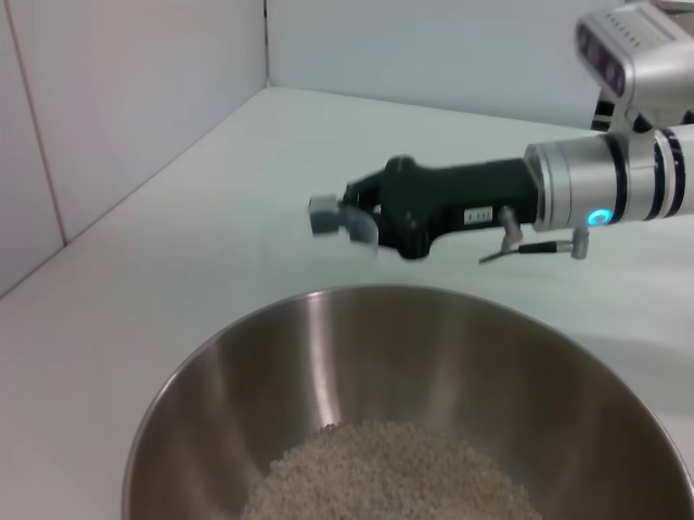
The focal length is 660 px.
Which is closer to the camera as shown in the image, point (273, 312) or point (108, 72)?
point (273, 312)

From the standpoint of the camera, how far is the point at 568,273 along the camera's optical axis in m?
0.518

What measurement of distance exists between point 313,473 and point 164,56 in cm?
42.2

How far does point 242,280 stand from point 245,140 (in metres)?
0.251

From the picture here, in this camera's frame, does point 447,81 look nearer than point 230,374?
No

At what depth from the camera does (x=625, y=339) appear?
0.456 m

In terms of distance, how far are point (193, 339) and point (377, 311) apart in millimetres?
143

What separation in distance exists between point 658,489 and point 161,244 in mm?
398

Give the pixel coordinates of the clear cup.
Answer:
[349, 220]

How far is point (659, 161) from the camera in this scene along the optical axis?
1.197 feet

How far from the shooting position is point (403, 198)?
0.392 metres

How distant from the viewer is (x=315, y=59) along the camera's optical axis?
807mm

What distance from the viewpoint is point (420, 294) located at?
373 mm

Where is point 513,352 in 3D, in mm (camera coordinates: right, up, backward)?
(94, -49, -359)

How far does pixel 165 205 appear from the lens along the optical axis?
592 millimetres

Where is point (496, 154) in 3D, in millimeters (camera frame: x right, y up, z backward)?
(162, 113, -688)

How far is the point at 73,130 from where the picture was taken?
51.5cm

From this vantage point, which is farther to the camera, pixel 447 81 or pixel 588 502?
pixel 447 81
